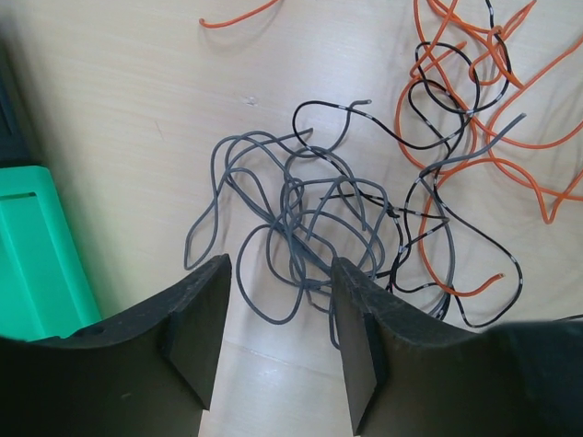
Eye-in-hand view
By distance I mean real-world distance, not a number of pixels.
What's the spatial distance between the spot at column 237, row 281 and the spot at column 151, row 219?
about 6.4 cm
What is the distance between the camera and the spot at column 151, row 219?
about 21.6 cm
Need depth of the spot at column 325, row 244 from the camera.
about 20.2 cm
